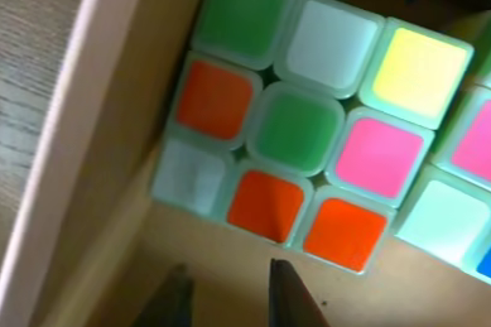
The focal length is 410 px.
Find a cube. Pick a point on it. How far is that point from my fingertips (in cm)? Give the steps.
Where the fingertips would meet: pixel (217, 285), depth ≈ 9.5 cm
Cube: pixel (419, 59), depth ≈ 8.4 cm
Forward = object depth − fingertip depth = 8.4 − 9.5 = -1.1 cm
Right of the fingertips ≈ 4.2 cm
Down from the fingertips ≈ -5.0 cm
Straight-line distance = √(forward² + right² + down²) = √((-1.1)² + 4.2² + (-5.0)²) = 6.6 cm
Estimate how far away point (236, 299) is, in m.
0.167
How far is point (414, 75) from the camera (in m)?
0.085
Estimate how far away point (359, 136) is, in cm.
8.9
